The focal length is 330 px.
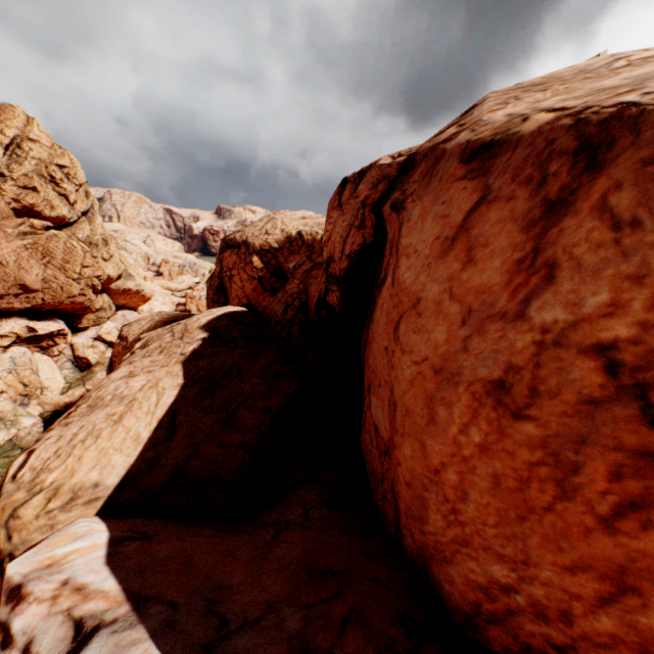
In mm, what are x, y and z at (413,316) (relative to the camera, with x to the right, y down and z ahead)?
(1817, -226, 6883)

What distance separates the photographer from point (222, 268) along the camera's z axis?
22844 millimetres

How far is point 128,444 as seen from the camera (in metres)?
10.2

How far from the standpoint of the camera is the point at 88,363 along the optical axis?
43.8 meters

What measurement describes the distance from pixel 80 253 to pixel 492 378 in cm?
4910

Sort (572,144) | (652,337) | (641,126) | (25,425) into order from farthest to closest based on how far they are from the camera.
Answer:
(25,425), (572,144), (641,126), (652,337)

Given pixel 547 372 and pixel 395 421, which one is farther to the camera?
pixel 395 421

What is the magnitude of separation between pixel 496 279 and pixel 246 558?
23.6 ft

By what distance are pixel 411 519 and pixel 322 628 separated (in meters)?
2.18

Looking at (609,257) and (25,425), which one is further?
(25,425)

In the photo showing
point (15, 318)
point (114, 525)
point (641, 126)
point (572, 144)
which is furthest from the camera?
point (15, 318)

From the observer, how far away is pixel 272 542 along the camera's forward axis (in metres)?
7.37

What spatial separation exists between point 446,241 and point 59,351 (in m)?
51.6

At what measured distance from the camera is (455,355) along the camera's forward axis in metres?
5.22

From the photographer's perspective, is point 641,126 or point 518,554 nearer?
point 641,126

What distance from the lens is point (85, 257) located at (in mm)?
40688

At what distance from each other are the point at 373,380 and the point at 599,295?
6.61 meters

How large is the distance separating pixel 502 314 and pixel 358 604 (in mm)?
5324

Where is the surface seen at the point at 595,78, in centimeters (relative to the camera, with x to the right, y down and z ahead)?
(580, -538, 707)

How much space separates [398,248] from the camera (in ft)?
28.3

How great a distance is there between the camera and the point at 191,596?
212 inches

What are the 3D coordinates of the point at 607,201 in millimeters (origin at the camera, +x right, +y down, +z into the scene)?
(2860, -1276, 3334)

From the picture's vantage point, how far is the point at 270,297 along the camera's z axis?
19.6 metres
